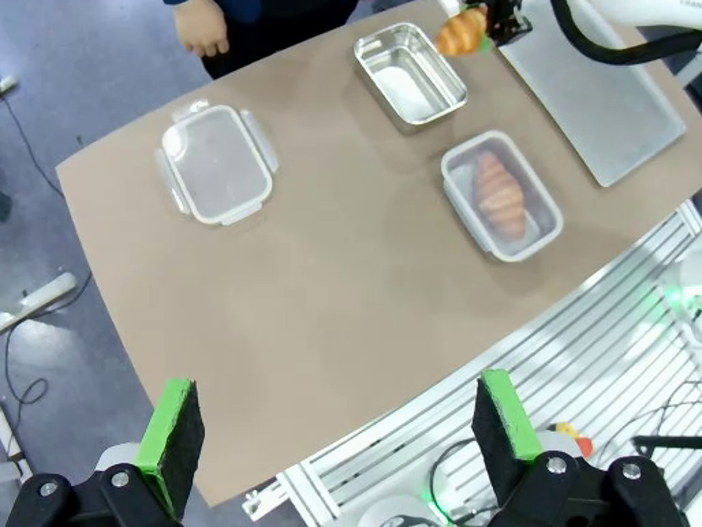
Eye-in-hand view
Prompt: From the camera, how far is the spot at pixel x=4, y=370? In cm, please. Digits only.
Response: 147.3

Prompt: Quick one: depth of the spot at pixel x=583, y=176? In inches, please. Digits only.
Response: 31.3

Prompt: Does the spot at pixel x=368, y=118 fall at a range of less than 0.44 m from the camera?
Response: no

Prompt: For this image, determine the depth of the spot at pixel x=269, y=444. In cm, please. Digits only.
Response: 65.1

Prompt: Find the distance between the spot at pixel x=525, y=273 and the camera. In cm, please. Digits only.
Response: 74.2

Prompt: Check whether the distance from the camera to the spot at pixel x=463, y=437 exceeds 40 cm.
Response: yes

